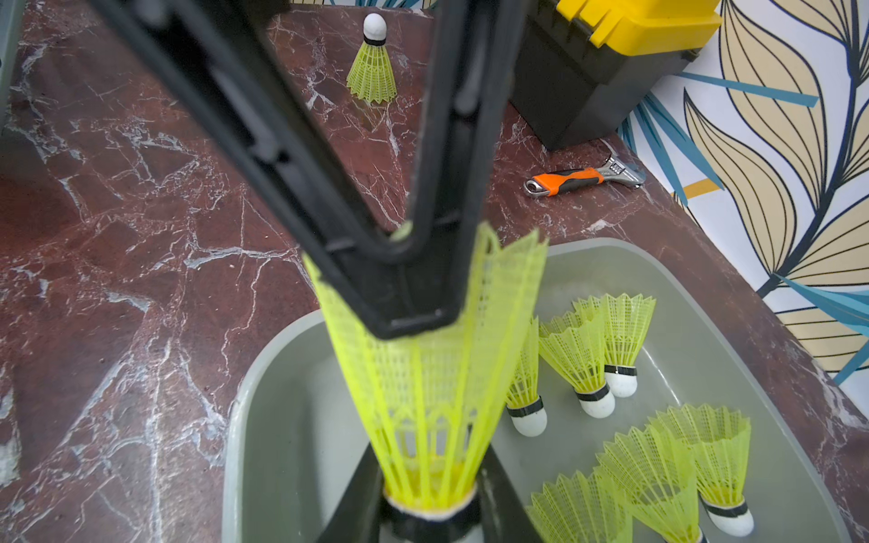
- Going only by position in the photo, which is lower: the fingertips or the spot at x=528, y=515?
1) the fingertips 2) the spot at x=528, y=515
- 2)
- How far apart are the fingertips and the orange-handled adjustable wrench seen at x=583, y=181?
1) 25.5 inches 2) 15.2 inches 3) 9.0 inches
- 2)
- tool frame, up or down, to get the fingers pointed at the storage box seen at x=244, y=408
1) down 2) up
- 1)
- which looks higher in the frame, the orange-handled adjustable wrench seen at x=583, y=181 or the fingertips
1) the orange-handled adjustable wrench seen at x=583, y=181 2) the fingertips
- 1)
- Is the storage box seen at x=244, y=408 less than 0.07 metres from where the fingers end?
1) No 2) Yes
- 1)
